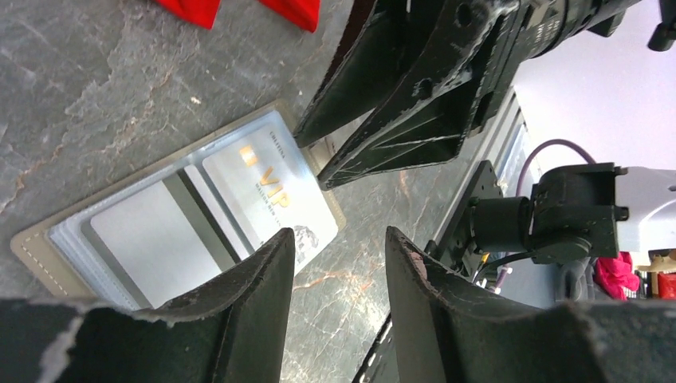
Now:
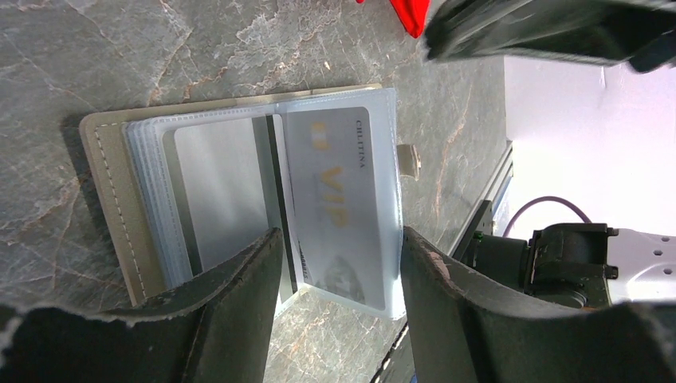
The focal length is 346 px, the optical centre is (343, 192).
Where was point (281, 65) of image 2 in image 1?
[133, 120]
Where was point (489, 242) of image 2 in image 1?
[486, 206]
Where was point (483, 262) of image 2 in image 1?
[480, 228]
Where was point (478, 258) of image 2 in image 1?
[475, 227]
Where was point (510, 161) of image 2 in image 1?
[516, 108]
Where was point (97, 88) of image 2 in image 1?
out of view
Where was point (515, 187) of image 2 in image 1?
[531, 134]
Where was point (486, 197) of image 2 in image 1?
[485, 156]
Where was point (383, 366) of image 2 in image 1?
[367, 363]
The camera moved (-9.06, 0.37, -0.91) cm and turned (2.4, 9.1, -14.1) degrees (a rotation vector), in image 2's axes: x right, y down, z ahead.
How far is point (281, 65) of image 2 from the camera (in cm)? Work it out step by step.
Same point in image 1: (133, 120)
Lens distortion: small
Without the rotation = (133, 120) rotated by (-2.4, -9.1, 14.1) degrees = (79, 67)
Shift in x = 79 - 281 = -202 px
Pixels from centre = 79 - 343 = -264 px
Depth = (focal length * move right - pixels from centre * move ahead) / shift = (346 * (-9.06) - (-264) * (-0.91)) / (-202) = (-3134.76 - 240.24) / (-202) = -3375 / (-202) = 16.7 cm
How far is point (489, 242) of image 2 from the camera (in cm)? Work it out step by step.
Same point in image 1: (486, 206)
Lens distortion: small
Without the rotation = (486, 206) rotated by (-2.4, -9.1, 14.1) degrees = (417, 246)
Shift in x = 417 - 489 = -72 px
Pixels from centre = 417 - 343 = 74 px
Depth = (focal length * move right - pixels from centre * move ahead) / shift = (346 * (-9.06) - 74 * (-0.91)) / (-72) = (-3134.76 - (-67.34)) / (-72) = -3067.42 / (-72) = 42.6 cm
